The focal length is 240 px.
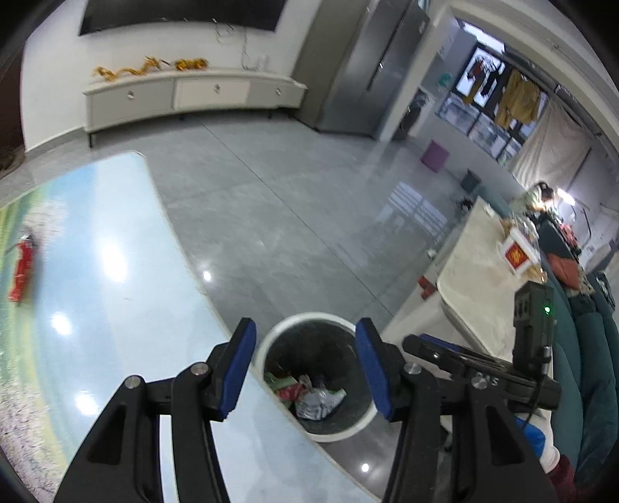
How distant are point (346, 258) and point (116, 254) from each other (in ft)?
2.939

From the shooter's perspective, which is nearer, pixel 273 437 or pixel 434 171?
pixel 273 437

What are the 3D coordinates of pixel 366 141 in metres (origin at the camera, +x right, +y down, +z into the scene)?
(0.665, -1.337, 2.357)

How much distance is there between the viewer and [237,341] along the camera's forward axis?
0.313 ft

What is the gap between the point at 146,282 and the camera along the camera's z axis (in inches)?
7.23

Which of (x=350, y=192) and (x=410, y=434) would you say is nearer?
(x=410, y=434)

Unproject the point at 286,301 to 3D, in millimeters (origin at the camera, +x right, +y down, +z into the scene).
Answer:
(-66, 134, 773)

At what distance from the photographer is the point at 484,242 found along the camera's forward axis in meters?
0.653

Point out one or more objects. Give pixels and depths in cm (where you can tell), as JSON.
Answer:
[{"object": "red packet", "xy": [21, 271]}, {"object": "white-rimmed round bin", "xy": [364, 422], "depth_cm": 34.2}, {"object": "glossy landscape-printed table", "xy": [97, 310]}]

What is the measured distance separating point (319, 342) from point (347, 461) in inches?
15.54

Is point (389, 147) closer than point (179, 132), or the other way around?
point (179, 132)

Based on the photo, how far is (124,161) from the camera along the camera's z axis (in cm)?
26.8

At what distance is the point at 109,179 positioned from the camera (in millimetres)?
238

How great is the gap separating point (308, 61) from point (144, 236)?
229.6 centimetres

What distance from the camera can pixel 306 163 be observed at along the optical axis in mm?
1467

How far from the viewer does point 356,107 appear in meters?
1.936

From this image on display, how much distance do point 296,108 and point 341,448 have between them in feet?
8.135

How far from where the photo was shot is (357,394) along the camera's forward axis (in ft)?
1.460
